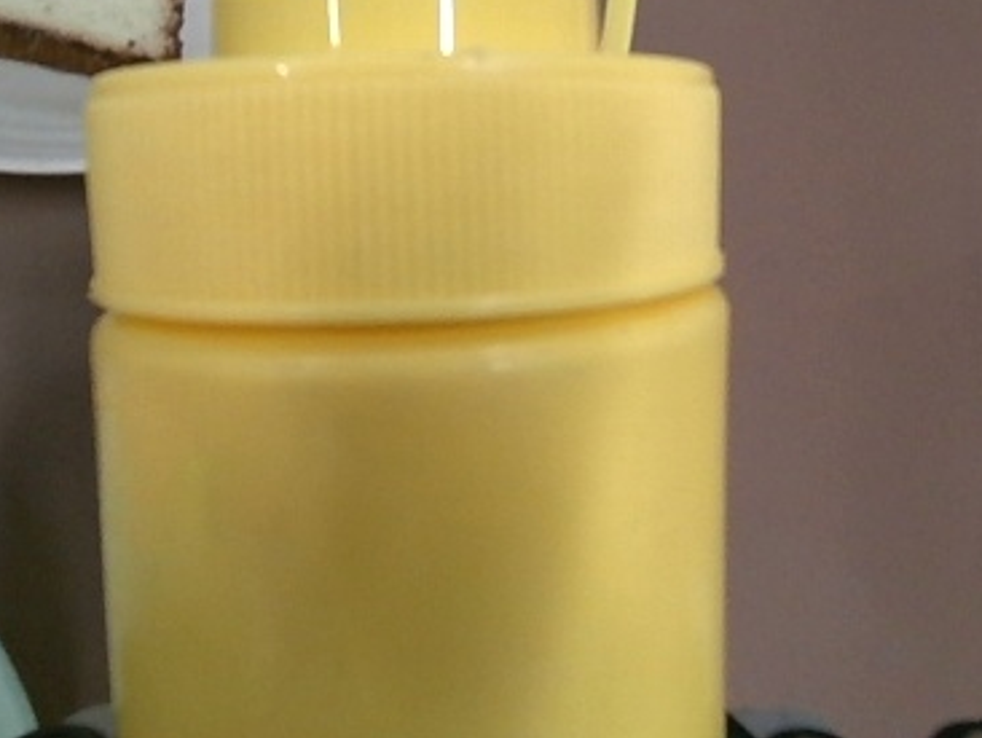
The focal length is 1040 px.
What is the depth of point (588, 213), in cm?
8.3
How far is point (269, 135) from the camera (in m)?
0.079
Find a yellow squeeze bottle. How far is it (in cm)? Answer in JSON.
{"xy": [414, 326], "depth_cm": 8.0}
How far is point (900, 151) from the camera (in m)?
0.357
